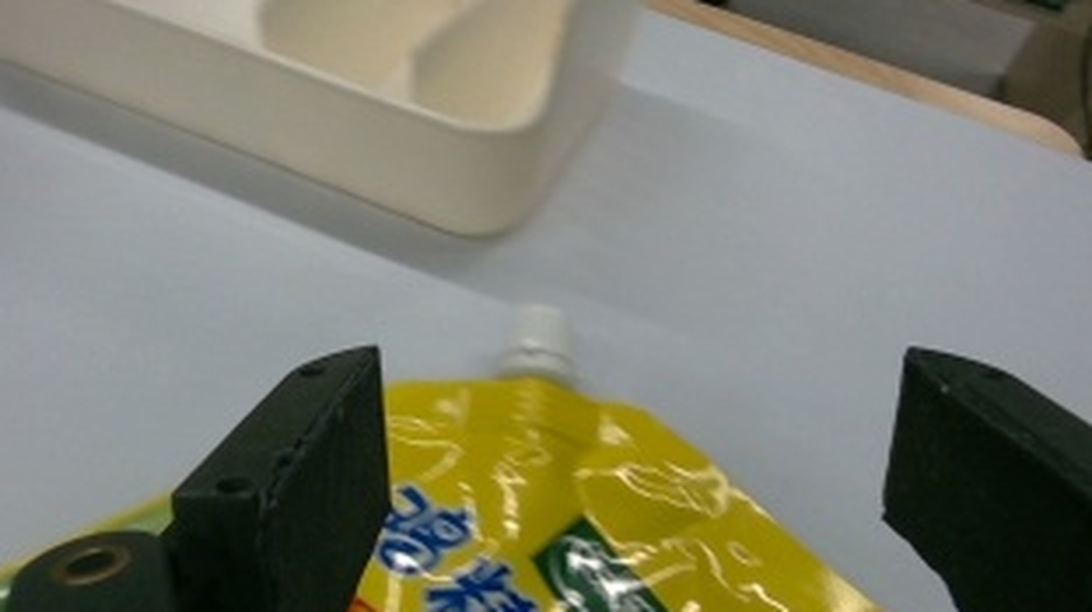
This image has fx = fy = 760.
I need the width of the white cap. (in millimeters)
16 mm
Quick one: depth of the white cap in millimeters?
199 mm
